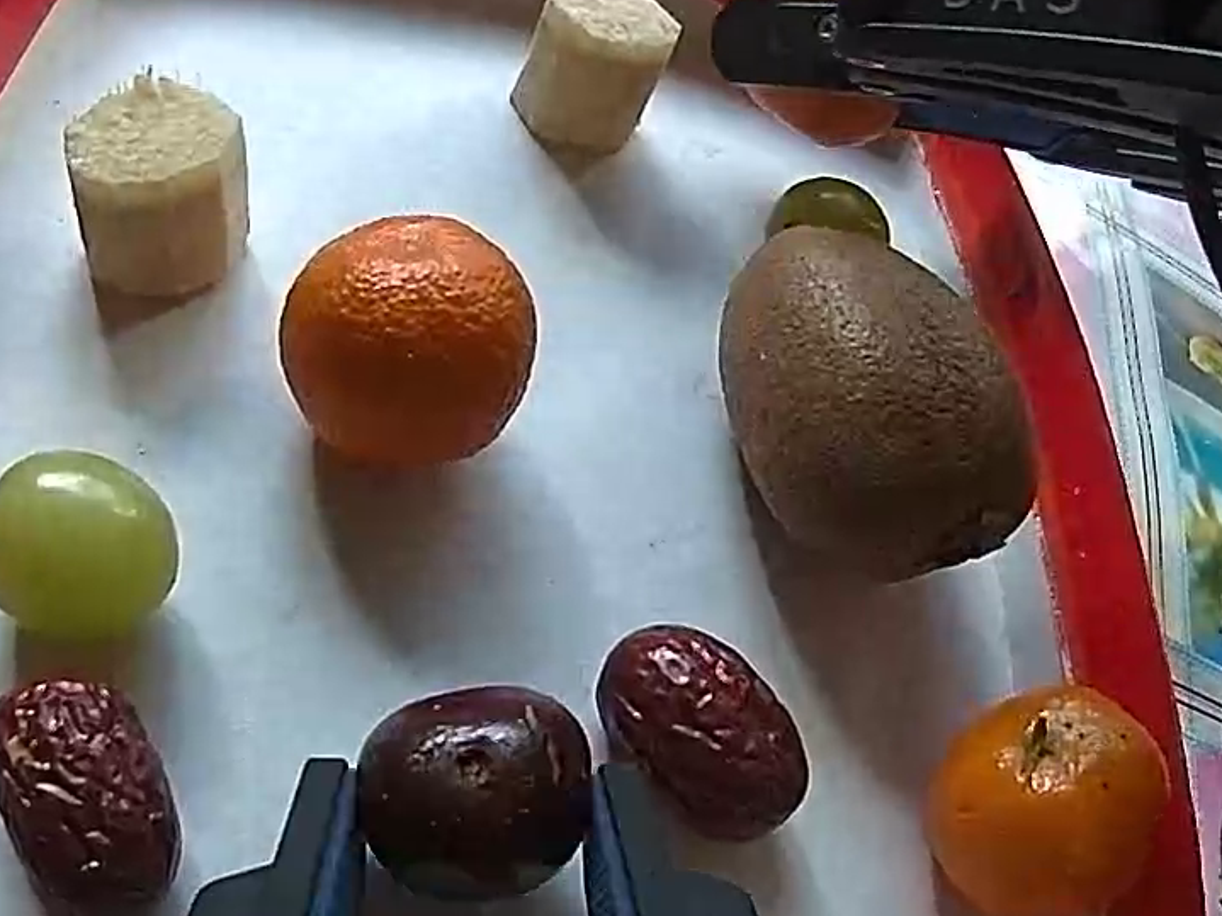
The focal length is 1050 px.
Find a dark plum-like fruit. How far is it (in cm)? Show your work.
Location: (475, 794)
Edge pixels: (357, 793), (592, 793)
Apparent size = 592 − 357 = 235 px
Actual size ≈ 2.6 cm
Depth = focal length × actual size / apparent size = 1050 × 2.6 / 235 = 11.6 cm
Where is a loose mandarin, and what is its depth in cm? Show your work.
Location: (405, 337)
Edge pixels: (284, 377), (533, 309)
Apparent size = √((533 − 284)² + (377 − 309)²) = 258 px
Actual size ≈ 3.5 cm
Depth = focal length × actual size / apparent size = 1050 × 3.5 / 258 = 14.2 cm
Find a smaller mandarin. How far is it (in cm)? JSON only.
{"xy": [1046, 801], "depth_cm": 12.4}
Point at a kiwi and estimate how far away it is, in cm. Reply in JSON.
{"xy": [871, 405], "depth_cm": 14.1}
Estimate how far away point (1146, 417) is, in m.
0.220
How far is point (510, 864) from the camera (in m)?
0.112
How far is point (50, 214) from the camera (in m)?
0.163
